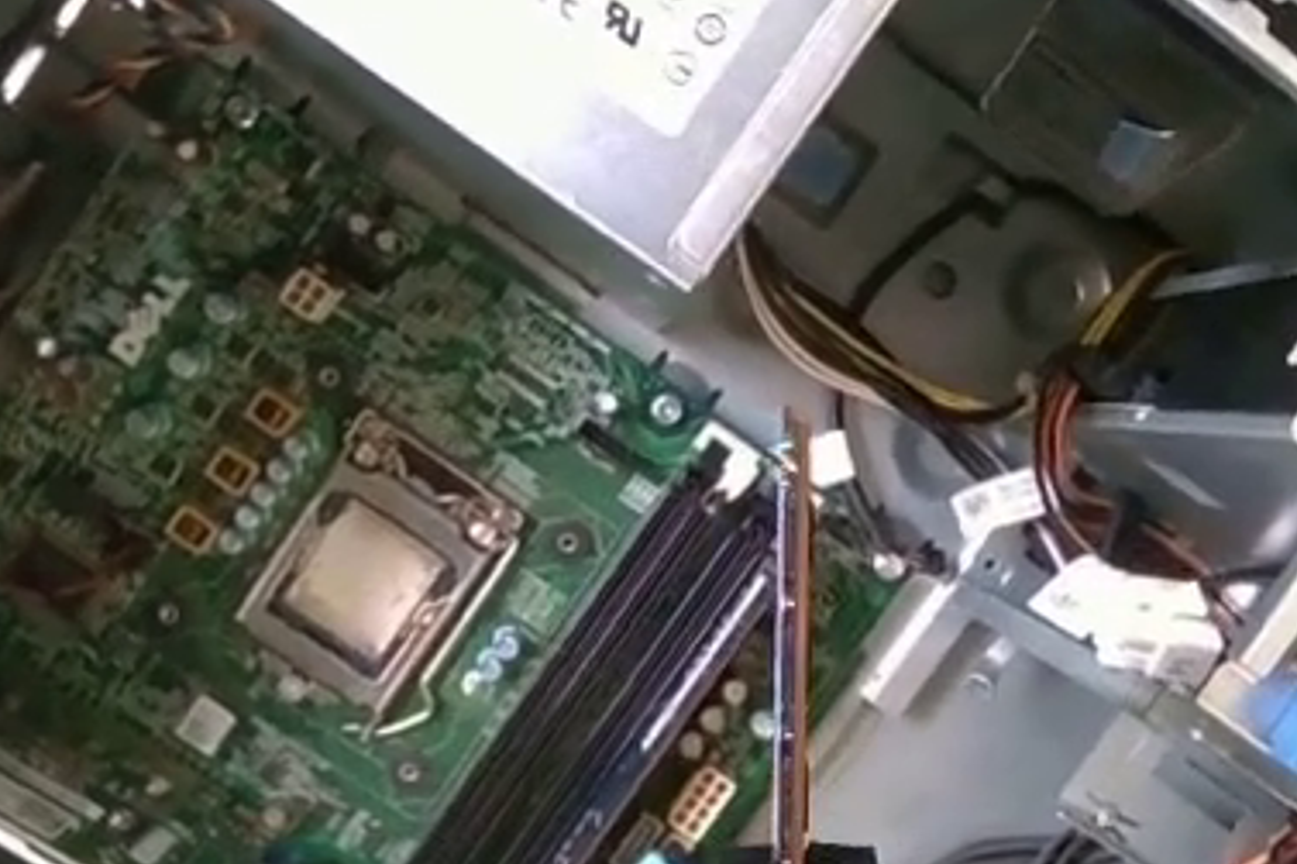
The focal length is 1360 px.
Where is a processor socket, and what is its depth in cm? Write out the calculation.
Pixel: (397, 545)
Endpoints: (310, 679), (449, 465)
Size in the image = √((449 − 310)² + (679 − 465)²) = 255 px
Real size ≈ 6.6 cm
Distance = focal length × real size ÷ size in the image = 1360 × 6.6 ÷ 255 = 35.2 cm
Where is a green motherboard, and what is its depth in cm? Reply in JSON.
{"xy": [70, 631], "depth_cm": 35.5}
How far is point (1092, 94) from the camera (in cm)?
21.7
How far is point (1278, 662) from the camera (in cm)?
22.2
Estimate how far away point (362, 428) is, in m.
0.351
